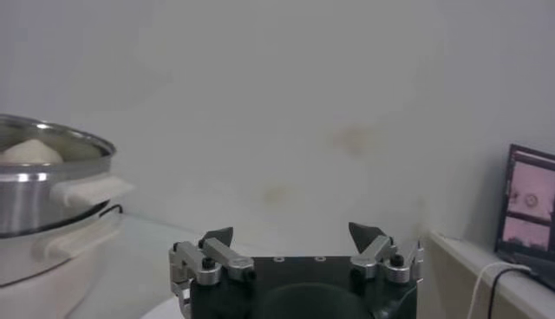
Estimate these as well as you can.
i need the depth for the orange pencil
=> I'd need a view that shows the orange pencil, and this one doesn't.
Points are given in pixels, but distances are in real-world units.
How far does the spot at pixel (190, 115) sit from the spot at pixel (199, 203)?
=> It comes to 8.5 in.
Please verify whether the lens is less than 60 in from the screen. (yes/no)
=> Yes.
Checking: how far is the spot at pixel (538, 250) from my camera right now?
=> About 24.7 in.
